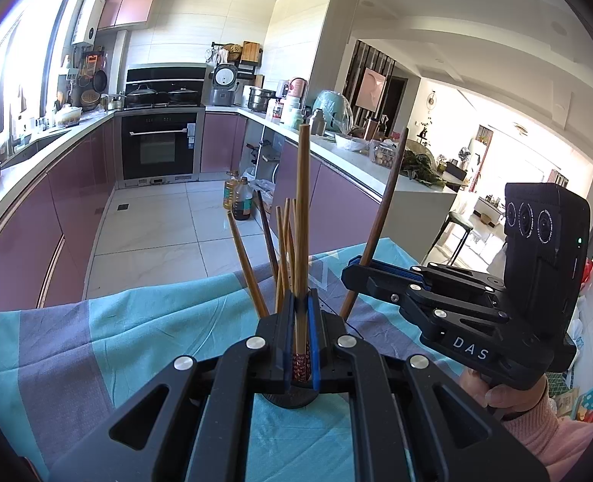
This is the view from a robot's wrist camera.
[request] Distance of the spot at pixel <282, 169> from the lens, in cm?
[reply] About 138.3 centimeters
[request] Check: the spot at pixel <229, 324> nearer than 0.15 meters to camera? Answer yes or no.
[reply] No
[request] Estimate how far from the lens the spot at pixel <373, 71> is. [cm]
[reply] About 282.6 centimeters
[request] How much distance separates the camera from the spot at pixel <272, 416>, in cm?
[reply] About 21.9 centimeters
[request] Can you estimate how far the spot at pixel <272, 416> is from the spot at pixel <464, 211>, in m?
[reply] About 4.863 meters
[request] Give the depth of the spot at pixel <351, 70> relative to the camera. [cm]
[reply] About 276.0 centimeters
